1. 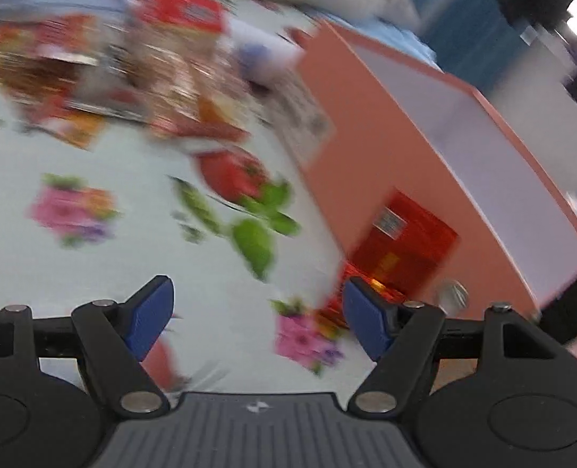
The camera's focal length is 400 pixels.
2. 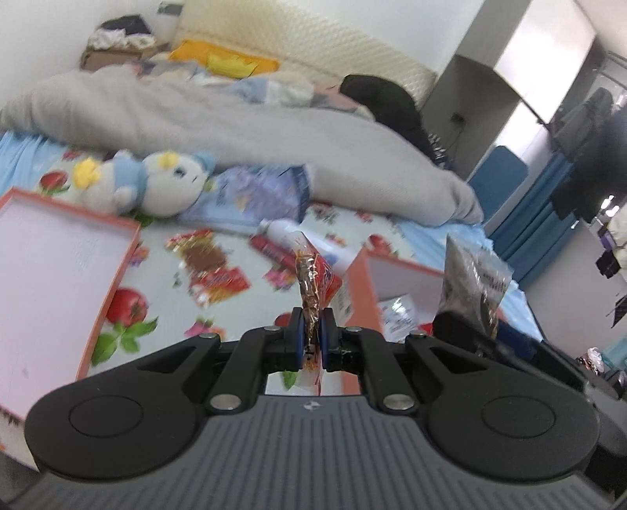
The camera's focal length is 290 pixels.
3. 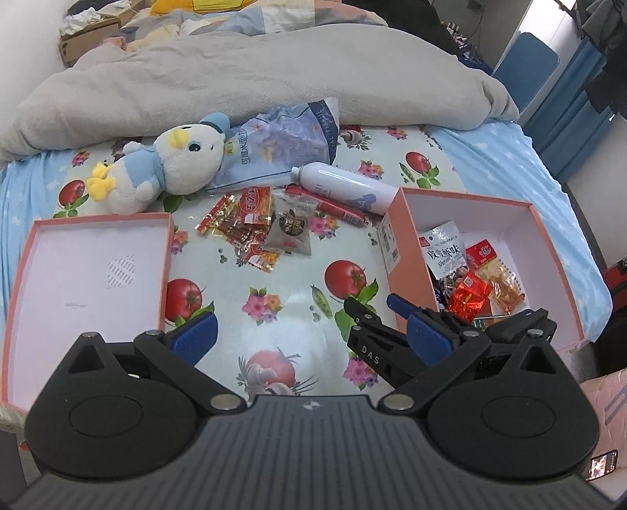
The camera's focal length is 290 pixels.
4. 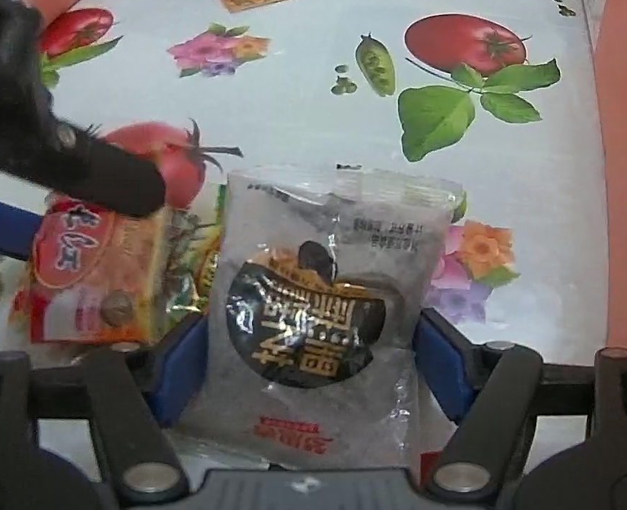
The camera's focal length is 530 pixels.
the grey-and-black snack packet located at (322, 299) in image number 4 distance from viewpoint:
13.0 cm
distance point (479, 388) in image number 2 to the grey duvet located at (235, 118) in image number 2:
81.9 cm
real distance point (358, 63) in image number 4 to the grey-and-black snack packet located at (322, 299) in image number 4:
16.9 cm
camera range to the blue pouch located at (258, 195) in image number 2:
54.8 cm
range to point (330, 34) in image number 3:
71.2 cm
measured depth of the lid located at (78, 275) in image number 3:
36.9 cm
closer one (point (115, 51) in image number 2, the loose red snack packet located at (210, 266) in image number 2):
the loose red snack packet located at (210, 266) in image number 2
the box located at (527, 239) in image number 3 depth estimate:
50.1 cm
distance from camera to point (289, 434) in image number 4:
12.6 cm
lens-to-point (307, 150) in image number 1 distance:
36.1 cm
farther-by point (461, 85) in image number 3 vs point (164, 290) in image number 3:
34.0 cm
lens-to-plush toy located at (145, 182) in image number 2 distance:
42.3 cm
